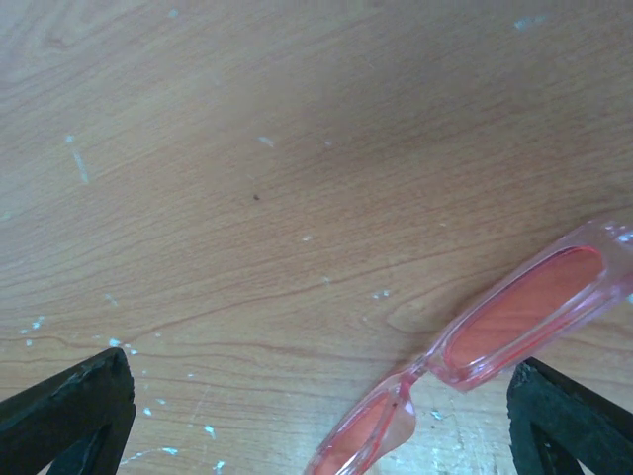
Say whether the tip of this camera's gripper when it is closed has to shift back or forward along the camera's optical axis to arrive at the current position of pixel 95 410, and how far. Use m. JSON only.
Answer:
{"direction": "back", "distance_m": 0.017}

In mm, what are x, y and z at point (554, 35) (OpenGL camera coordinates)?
(73, 62, -118)

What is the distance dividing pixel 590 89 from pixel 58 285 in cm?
28.9

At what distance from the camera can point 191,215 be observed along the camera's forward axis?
0.19m

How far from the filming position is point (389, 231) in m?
0.14

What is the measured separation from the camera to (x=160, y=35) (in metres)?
0.19

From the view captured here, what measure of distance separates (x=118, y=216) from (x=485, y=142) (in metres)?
0.19

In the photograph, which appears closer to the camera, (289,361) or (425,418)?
(425,418)

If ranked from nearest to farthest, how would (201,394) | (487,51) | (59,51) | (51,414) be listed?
(51,414), (487,51), (201,394), (59,51)

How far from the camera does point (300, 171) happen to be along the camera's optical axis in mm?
160

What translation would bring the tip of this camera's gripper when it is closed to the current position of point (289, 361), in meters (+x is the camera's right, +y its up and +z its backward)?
(-0.013, -0.022, -0.073)

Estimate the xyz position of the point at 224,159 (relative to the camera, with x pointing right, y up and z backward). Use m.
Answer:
(-0.042, 0.035, -0.178)

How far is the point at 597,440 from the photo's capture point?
0.210 feet

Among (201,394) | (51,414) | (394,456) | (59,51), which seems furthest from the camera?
(59,51)

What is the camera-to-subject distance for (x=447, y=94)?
0.435ft

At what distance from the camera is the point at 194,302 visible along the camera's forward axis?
192 mm

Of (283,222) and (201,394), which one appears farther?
(201,394)

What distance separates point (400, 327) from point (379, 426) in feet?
0.14

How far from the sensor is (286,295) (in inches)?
6.60

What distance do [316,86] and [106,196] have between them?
0.14 meters

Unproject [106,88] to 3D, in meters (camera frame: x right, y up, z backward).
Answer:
(-0.116, 0.081, -0.212)

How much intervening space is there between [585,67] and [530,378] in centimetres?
9.3

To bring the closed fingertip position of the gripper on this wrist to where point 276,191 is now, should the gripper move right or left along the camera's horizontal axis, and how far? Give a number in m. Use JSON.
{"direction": "left", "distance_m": 0.018}

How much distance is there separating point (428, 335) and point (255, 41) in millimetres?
140

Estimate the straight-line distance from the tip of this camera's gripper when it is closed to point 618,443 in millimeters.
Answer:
58

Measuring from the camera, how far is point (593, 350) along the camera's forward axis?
4.65 inches

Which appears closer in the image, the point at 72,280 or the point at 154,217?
the point at 154,217
